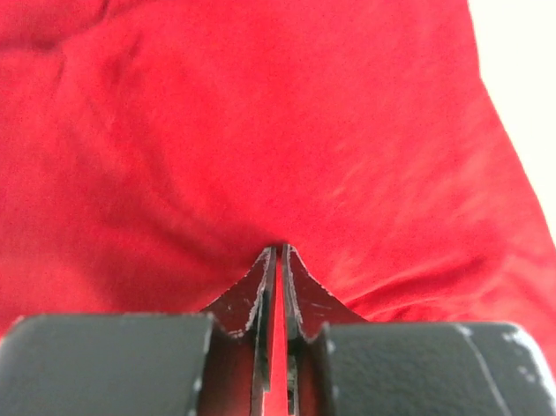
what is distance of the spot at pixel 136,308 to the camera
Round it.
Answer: 6 inches.
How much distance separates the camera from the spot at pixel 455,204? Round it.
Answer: 7 inches.
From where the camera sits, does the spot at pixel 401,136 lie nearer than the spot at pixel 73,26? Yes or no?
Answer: No.
